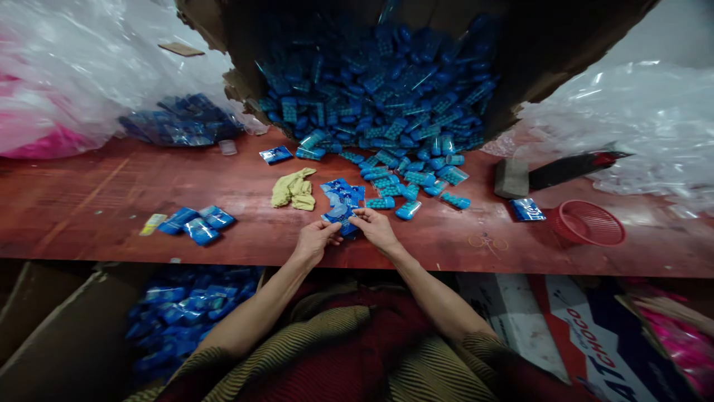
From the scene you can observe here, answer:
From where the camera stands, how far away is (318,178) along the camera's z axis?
44.6cm

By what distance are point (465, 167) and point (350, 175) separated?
0.331 m

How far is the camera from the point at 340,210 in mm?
338

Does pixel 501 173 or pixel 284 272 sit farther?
pixel 501 173

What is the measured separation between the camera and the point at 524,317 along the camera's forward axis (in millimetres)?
677

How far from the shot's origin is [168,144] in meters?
0.439

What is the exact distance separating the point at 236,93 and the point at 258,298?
524 millimetres

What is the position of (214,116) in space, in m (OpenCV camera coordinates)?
(-0.347, -0.282, 0.442)

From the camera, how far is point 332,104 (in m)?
0.447

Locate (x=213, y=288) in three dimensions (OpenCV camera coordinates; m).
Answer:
(-0.352, 0.292, 0.449)

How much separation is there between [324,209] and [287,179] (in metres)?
0.127

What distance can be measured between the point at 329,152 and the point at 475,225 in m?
0.439

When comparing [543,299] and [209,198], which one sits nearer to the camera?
[209,198]

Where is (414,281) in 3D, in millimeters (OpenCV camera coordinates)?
(101, 171, 285)

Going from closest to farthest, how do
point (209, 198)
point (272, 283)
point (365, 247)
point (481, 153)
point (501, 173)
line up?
point (272, 283) < point (365, 247) < point (209, 198) < point (501, 173) < point (481, 153)

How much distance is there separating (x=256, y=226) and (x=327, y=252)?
17.1 cm

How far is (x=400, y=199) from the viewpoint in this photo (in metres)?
0.427

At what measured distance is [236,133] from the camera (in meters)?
0.488

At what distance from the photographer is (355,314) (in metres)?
0.275

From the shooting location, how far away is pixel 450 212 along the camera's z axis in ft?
1.390

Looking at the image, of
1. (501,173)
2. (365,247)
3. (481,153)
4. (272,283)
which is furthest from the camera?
(481,153)

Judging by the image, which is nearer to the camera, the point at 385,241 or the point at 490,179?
the point at 385,241

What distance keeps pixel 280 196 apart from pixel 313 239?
168 millimetres
